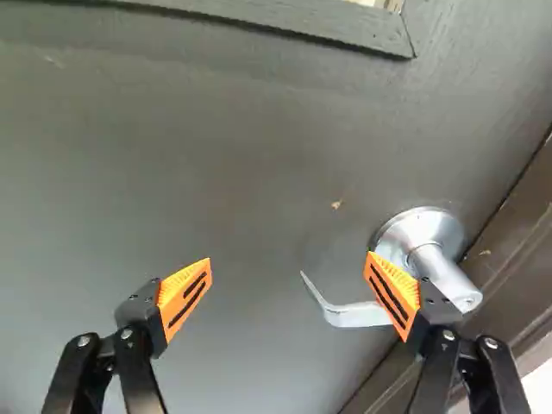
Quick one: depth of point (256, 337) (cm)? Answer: 30.1cm.
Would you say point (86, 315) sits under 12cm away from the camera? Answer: Nope.
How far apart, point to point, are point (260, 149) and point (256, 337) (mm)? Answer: 266mm.
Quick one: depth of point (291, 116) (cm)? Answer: 16.5cm.
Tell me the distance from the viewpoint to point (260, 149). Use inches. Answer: 7.0in.
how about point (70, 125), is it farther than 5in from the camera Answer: Yep.
